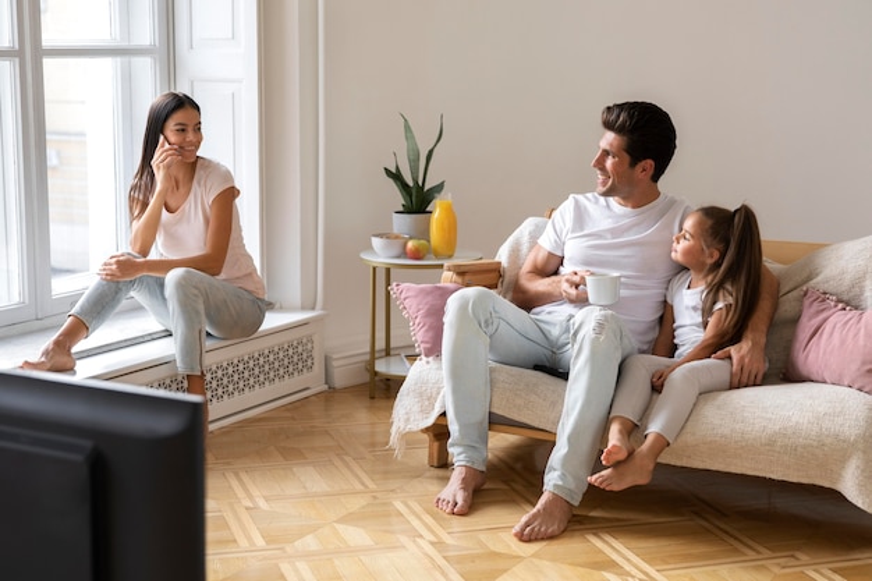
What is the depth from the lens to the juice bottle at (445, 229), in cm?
414.8
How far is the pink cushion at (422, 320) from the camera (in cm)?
353.1
